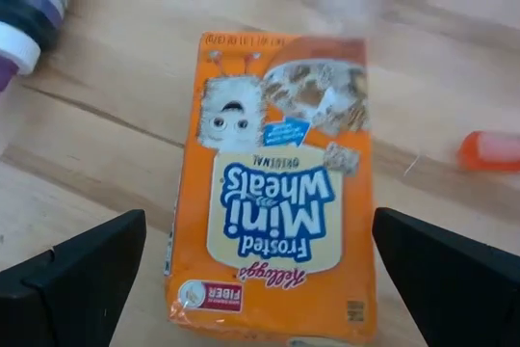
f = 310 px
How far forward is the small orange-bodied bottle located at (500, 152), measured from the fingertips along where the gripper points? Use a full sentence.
The gripper's remaining advance to be level with the small orange-bodied bottle located at (500, 152) is 47 mm.
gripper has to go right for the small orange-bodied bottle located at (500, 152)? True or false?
True.
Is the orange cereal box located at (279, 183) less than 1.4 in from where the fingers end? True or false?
True.
